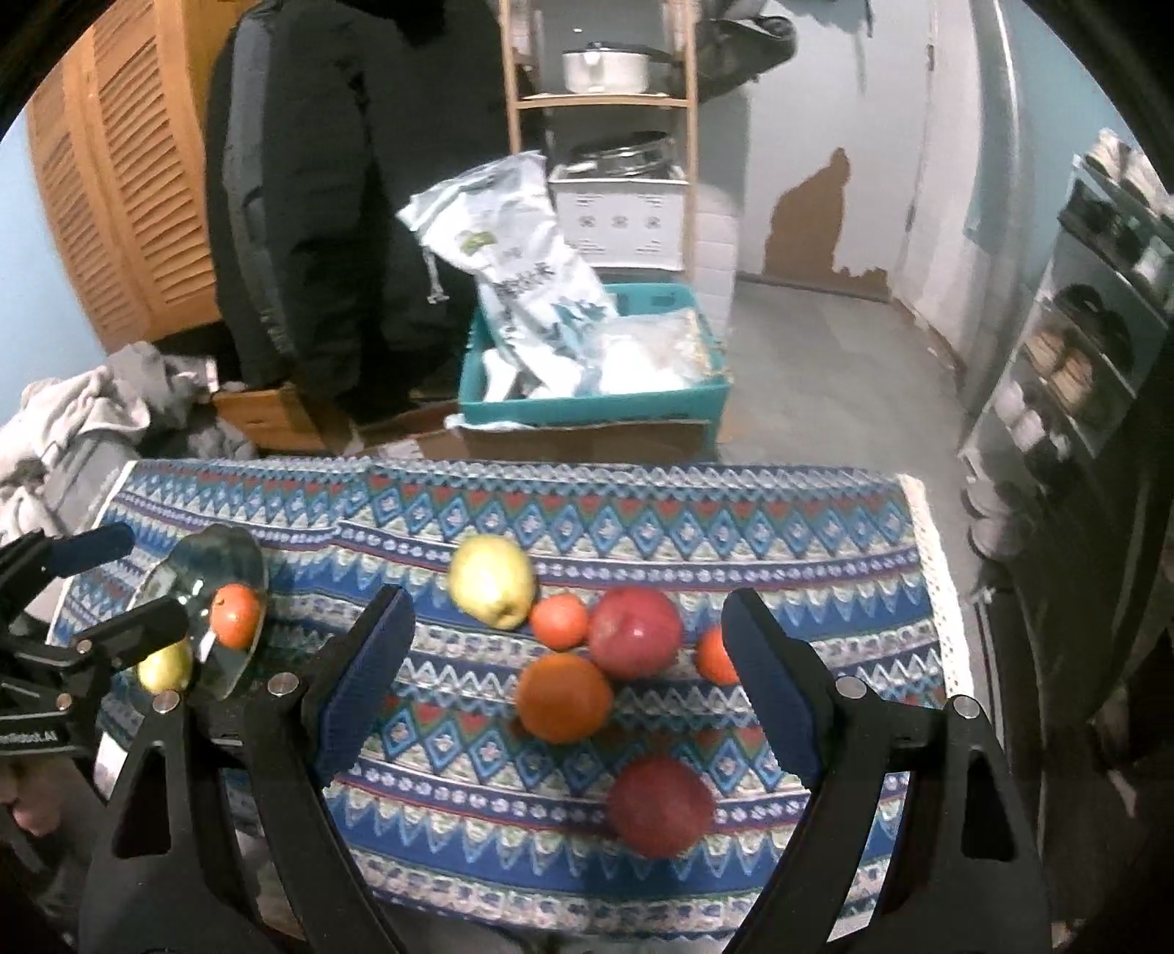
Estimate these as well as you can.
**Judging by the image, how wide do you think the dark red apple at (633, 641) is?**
approximately 0.066 m

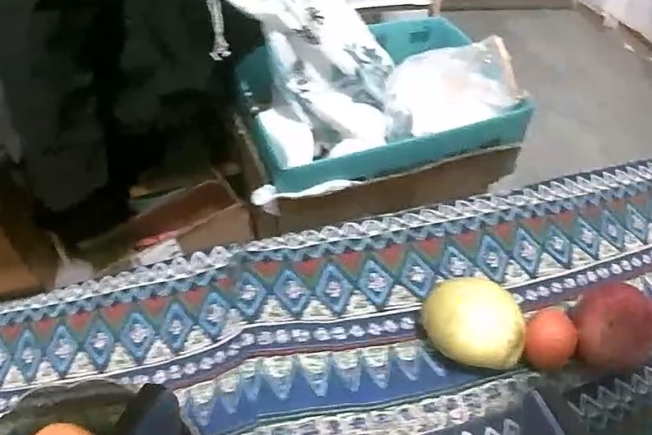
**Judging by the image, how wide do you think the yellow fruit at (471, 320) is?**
approximately 0.074 m

